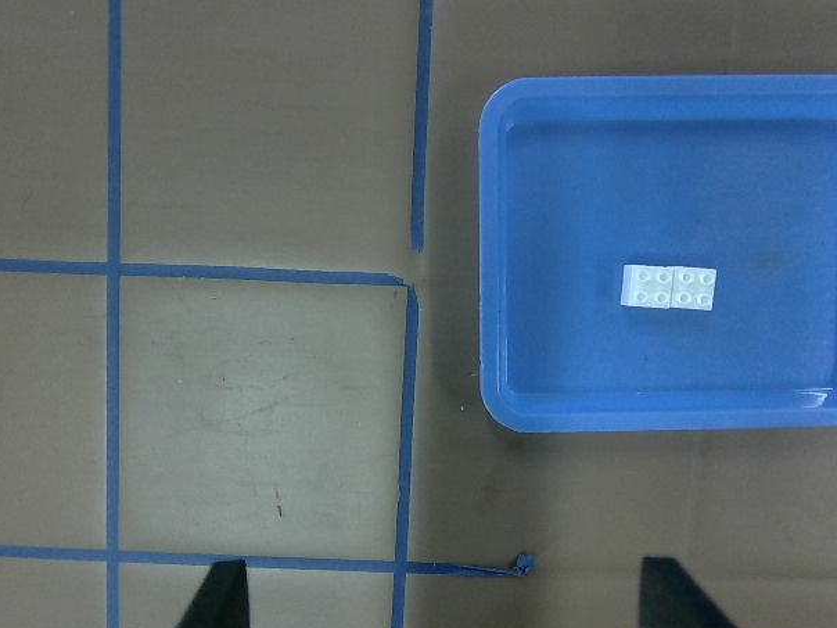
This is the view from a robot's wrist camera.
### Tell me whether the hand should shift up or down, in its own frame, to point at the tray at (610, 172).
up

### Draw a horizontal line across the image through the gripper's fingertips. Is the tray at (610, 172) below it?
no

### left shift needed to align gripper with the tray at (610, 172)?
no

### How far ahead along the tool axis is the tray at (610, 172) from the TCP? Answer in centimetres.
36.9 cm

